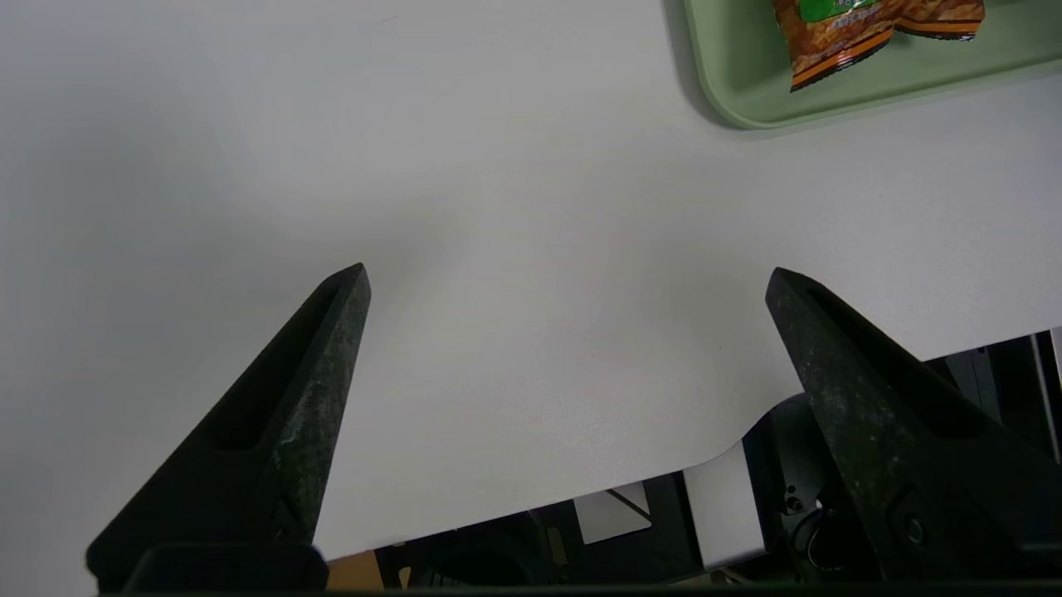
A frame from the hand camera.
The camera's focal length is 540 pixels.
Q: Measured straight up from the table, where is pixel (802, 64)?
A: Relative to the table, the height of pixel (802, 64) is 3.9cm.
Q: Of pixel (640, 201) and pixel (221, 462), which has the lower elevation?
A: Of pixel (640, 201) and pixel (221, 462), pixel (640, 201) is lower.
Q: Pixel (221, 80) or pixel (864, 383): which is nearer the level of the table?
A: The one that's lower is pixel (221, 80).
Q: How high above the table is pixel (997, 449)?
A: Measured up from the table, pixel (997, 449) is at 20.5cm.
